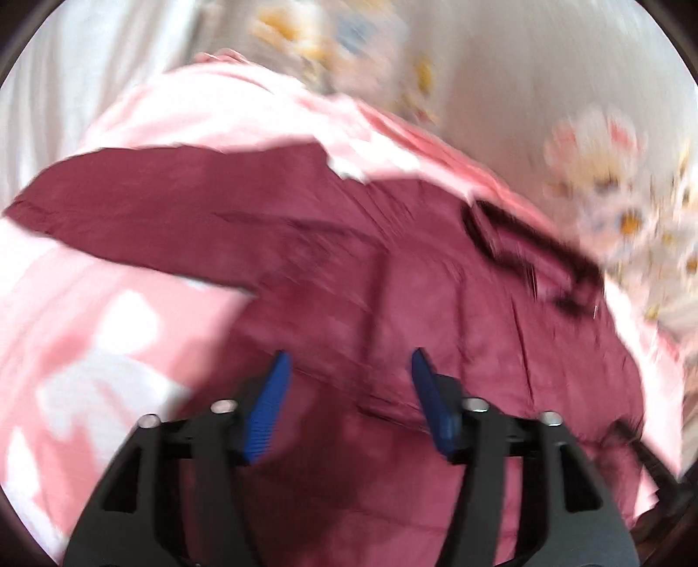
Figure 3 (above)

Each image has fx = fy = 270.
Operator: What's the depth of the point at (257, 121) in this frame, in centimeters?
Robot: 27.0 cm
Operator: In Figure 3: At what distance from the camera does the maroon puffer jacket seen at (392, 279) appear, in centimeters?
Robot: 19.4 cm
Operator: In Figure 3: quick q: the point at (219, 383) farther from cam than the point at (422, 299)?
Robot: no
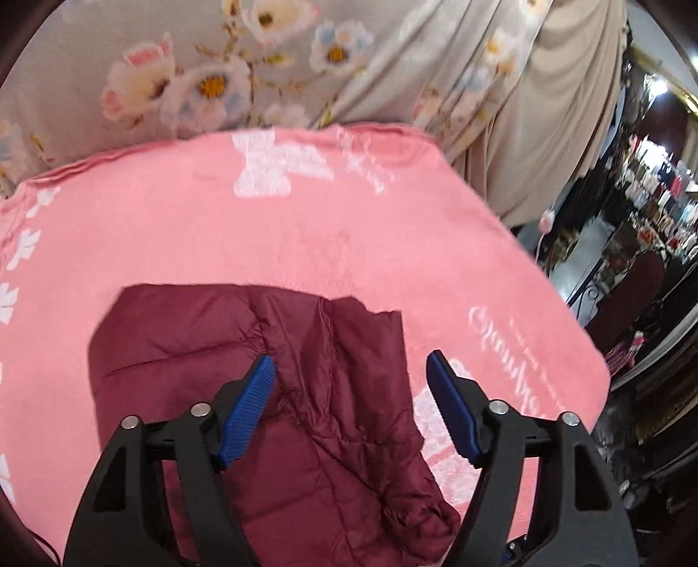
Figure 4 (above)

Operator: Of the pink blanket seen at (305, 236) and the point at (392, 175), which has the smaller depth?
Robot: the pink blanket seen at (305, 236)
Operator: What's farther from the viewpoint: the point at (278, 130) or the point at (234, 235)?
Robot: the point at (278, 130)
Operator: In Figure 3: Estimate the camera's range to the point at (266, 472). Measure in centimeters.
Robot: 9.4 cm
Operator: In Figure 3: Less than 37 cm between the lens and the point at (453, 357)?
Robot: yes
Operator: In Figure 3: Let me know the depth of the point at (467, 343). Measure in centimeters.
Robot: 17.7 cm
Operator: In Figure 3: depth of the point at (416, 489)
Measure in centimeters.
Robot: 9.9 cm
